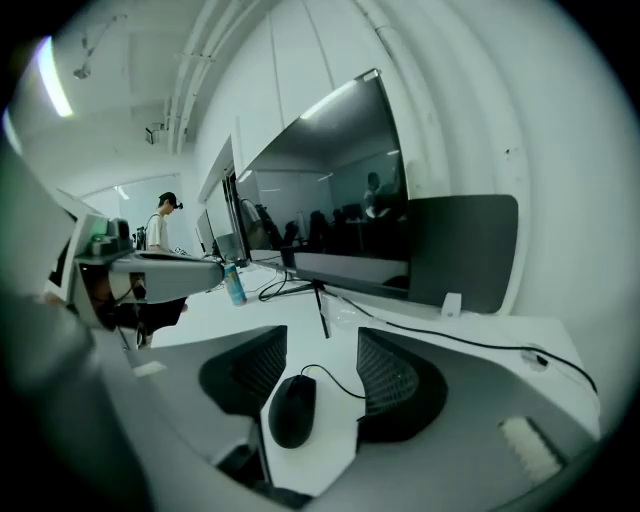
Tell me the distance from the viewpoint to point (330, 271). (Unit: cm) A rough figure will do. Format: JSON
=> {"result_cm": 32}
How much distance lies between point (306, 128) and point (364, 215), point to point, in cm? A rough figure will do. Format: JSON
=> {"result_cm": 21}
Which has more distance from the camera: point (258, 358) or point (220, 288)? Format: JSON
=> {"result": "point (220, 288)"}
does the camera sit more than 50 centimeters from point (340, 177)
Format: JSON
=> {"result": false}
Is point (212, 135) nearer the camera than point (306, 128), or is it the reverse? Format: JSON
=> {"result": "point (306, 128)"}
